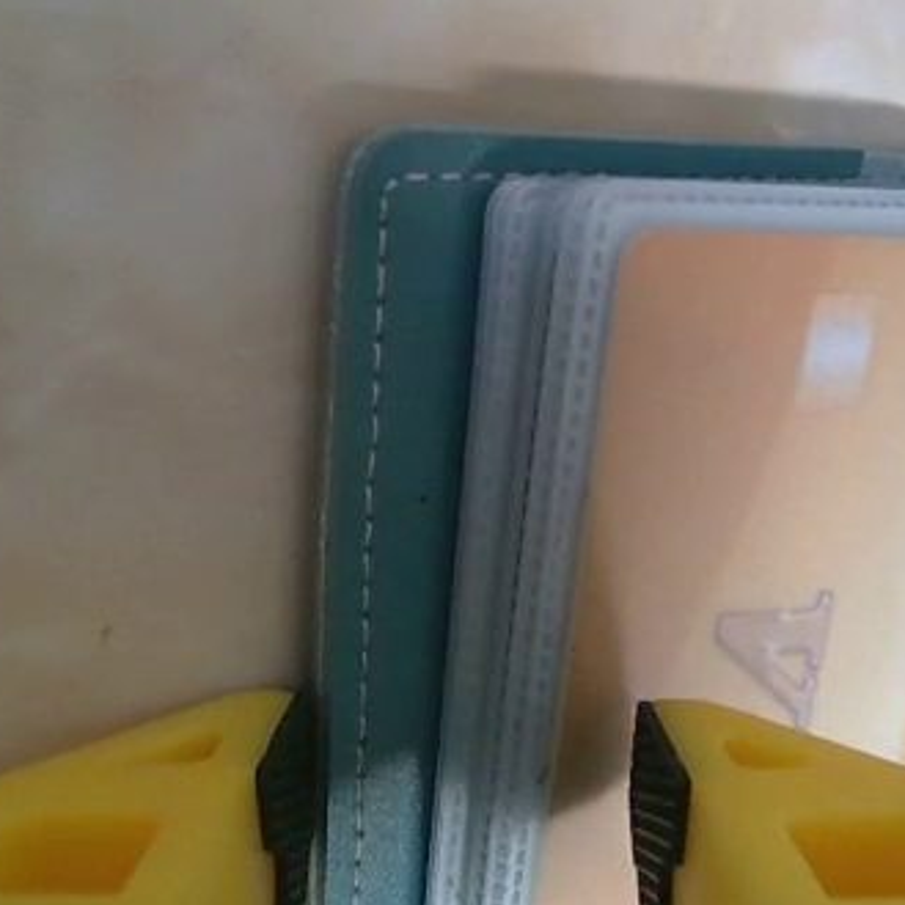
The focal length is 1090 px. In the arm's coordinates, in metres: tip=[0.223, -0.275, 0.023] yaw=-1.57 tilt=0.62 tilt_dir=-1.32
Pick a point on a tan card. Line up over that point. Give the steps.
Tan card: at (801, 383)
Going straight down, the gripper lands at: (476, 746)
Offset right in the picture ≈ 0.033 m
Offset up in the picture ≈ 0.029 m
Picture right, in the arm's axes = (cos(yaw), sin(yaw)) = (cos(-1.57), sin(-1.57)) = (0.001, -1.000)
Picture up, in the arm's axes = (-sin(yaw), cos(yaw)) = (1.000, 0.001)
Move = offset right × picture right + offset up × picture up = 0.033 × (0.001, -1.000) + 0.029 × (1.000, 0.001) = (0.029, -0.033) m
New position = tip + move = (0.223, -0.275) + (0.029, -0.033) = (0.252, -0.308) m
Distance to move = √(0.029² + (-0.033)²) = 0.044 m
Already lined up (within 0.02 m)? 0.044 ≥ 0.02, so no
